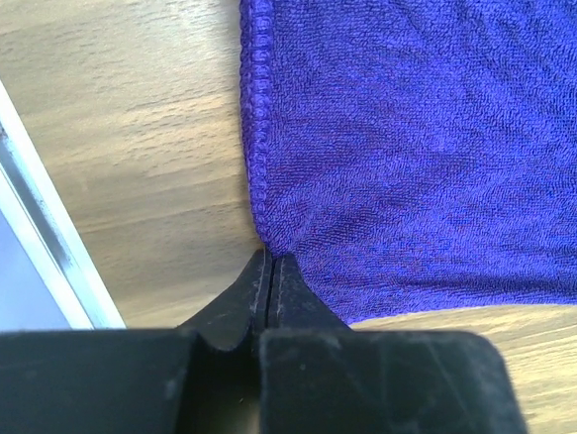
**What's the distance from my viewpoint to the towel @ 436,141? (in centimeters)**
About 13.0 cm

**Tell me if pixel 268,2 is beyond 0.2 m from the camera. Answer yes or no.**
No

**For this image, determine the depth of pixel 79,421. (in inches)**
About 1.2 in

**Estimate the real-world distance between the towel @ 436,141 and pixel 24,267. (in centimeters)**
About 17.4 cm

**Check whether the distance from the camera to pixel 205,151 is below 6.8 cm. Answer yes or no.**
No

